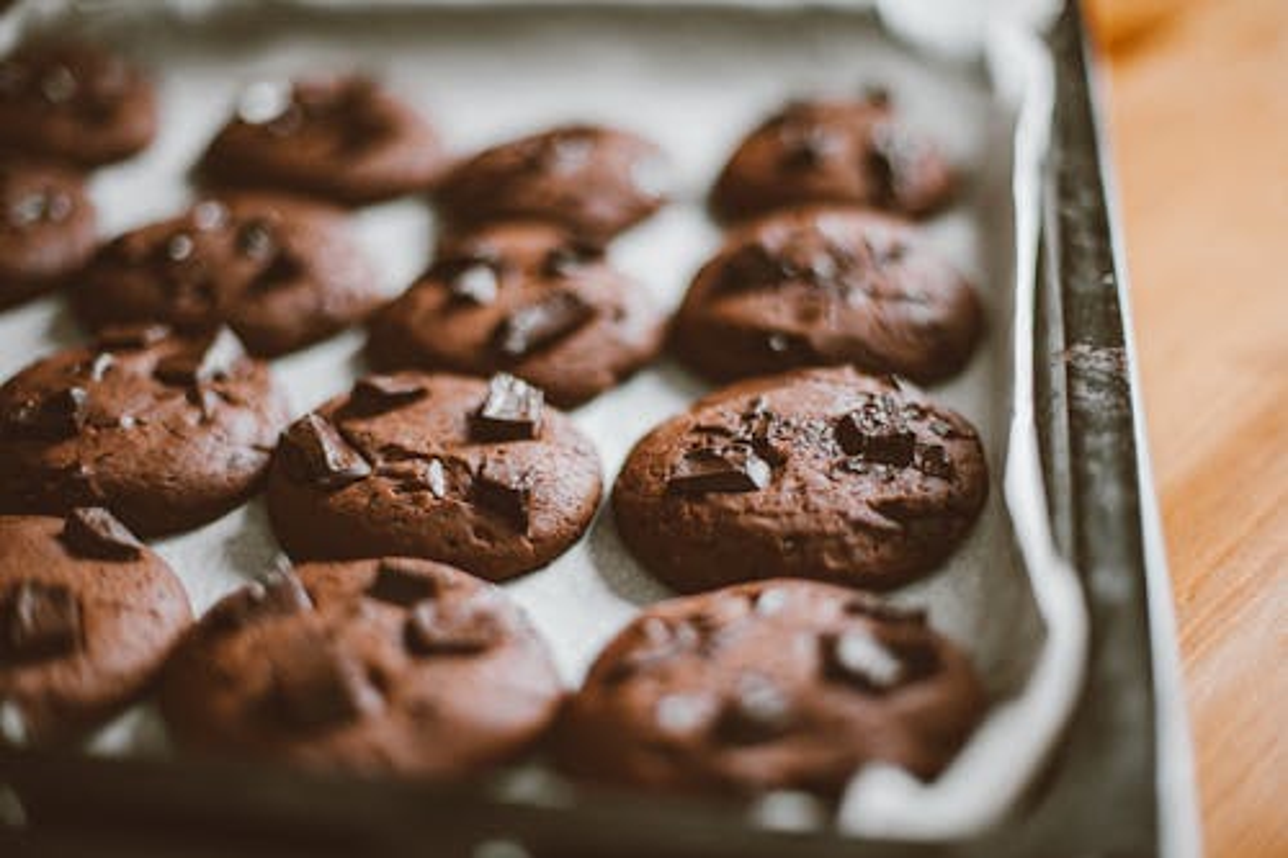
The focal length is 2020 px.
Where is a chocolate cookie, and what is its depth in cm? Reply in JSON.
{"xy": [771, 694], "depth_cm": 35.0}
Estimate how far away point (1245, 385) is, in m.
0.463
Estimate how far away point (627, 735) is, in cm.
35.2
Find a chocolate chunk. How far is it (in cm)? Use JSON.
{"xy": [874, 660], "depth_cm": 35.5}
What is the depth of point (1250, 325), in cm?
48.1
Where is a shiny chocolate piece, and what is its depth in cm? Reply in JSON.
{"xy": [542, 323], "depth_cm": 45.7}
